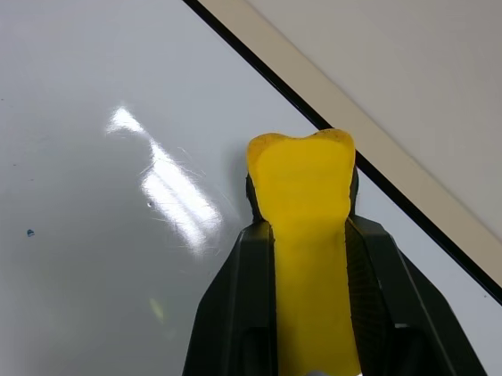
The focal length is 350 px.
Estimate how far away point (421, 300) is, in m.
0.066
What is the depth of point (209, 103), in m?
0.127
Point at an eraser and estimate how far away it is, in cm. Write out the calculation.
Pixel: (301, 172)
Opposite edges: (300, 138), (310, 372)
Span in the image = √((310 - 300)² + (372 - 138)²) = 234 px
Physical span ≈ 6.2 cm
Depth = focal length · physical span / span in the image = 350 · 6.2 / 234 = 9.3 cm
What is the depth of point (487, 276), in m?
0.121
